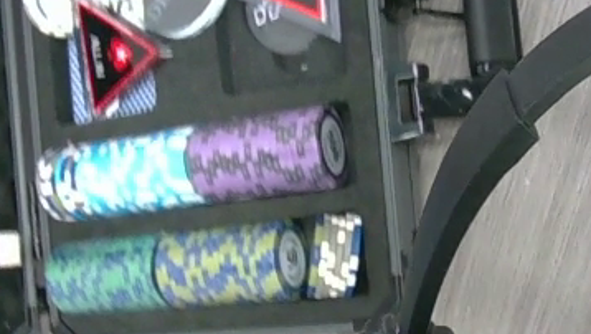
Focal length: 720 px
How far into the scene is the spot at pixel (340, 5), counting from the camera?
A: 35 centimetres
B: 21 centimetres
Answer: A
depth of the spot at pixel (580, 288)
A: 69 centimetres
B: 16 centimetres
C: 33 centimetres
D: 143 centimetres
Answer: C
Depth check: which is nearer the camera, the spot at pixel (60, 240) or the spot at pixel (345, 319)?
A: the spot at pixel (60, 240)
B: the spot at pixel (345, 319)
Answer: B
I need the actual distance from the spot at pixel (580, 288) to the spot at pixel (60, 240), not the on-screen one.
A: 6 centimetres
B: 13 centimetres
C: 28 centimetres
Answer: C
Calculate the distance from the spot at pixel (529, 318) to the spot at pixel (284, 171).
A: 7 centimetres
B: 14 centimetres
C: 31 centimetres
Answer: B
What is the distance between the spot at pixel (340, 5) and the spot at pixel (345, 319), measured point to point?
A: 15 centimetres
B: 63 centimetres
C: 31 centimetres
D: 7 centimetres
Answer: A
